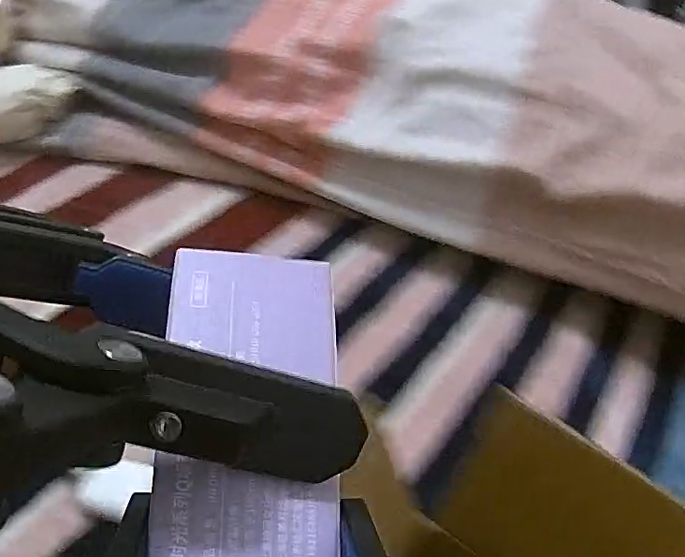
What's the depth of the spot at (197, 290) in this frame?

0.121 meters.

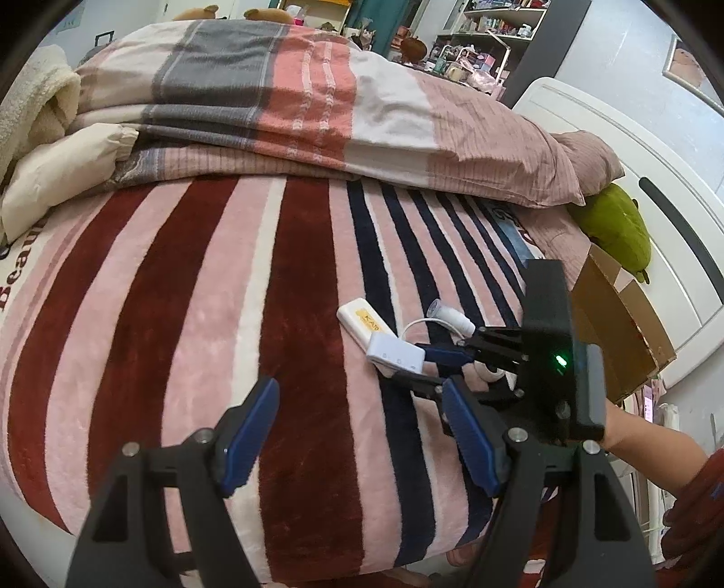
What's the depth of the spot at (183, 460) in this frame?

0.060 meters.

